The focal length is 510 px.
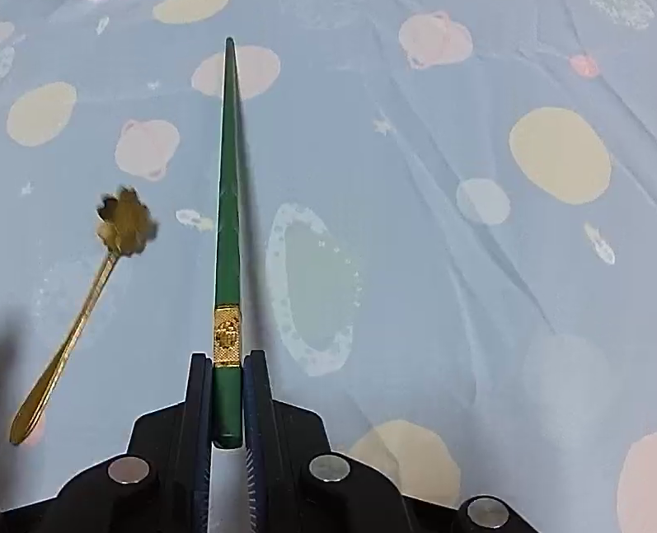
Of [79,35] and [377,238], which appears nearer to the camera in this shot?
[377,238]

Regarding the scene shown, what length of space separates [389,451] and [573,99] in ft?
0.627

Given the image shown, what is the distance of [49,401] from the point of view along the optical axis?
0.588 ft

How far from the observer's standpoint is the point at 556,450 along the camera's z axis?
0.520 ft

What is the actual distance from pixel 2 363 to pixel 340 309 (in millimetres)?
148

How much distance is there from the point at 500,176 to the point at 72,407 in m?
0.202

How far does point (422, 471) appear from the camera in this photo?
0.160 m

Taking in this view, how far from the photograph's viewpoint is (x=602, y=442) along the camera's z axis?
0.157 meters

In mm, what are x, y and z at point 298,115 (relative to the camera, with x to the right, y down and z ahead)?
(-13, -72, 238)

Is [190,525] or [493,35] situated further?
[493,35]

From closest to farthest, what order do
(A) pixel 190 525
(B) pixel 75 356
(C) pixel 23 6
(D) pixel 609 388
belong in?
(A) pixel 190 525
(D) pixel 609 388
(B) pixel 75 356
(C) pixel 23 6

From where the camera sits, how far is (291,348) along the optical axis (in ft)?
0.607

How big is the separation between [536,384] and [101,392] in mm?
162

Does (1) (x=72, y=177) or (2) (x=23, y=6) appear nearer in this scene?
(1) (x=72, y=177)

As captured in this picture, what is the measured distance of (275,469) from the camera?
0.079m

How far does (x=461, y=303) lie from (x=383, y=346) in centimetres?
3.4

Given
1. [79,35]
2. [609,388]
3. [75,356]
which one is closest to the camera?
[609,388]

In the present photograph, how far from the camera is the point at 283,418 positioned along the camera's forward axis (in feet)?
0.309

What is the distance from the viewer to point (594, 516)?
0.477 ft

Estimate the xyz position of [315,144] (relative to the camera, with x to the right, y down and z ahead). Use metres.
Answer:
(-0.005, -0.055, 0.228)

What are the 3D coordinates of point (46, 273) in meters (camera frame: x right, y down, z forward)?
(-0.128, 0.004, 0.208)

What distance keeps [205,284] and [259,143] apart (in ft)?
0.243

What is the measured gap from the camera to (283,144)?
230 millimetres
